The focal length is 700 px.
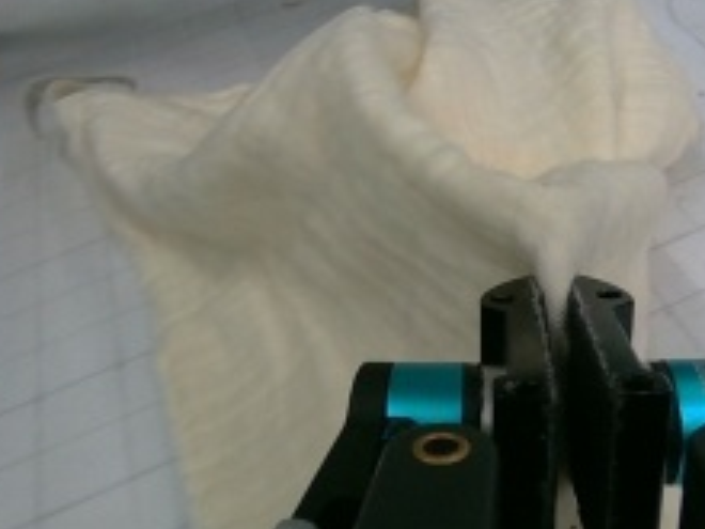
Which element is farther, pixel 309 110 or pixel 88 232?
pixel 88 232

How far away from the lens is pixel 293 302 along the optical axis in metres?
0.191

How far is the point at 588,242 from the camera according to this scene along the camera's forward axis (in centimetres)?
13.3

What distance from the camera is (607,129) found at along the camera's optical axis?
0.188 meters

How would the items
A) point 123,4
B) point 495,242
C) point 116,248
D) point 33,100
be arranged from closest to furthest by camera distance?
1. point 495,242
2. point 116,248
3. point 33,100
4. point 123,4

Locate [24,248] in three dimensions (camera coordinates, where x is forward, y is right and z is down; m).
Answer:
(0.262, -0.110, -0.005)

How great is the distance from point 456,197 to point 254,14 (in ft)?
0.736

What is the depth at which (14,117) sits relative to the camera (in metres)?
0.328

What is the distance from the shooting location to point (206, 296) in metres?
0.209

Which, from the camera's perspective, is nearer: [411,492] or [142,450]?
[411,492]

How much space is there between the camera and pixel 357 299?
0.178m

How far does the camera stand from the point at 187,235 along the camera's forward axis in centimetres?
21.3

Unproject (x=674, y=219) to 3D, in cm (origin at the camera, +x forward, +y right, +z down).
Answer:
(19.0, 9.3, -1.3)

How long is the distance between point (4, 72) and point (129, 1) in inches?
2.71

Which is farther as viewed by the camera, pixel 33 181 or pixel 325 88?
pixel 33 181

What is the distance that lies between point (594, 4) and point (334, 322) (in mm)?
126

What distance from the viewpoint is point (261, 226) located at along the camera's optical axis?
198 millimetres

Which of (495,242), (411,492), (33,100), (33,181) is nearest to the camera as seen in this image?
(411,492)

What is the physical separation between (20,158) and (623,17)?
23.4 cm

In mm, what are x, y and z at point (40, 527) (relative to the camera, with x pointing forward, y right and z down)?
(181, -75, 64)

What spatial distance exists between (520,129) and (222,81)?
6.01 inches

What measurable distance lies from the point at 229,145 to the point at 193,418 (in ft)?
0.241

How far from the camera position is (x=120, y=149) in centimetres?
24.3
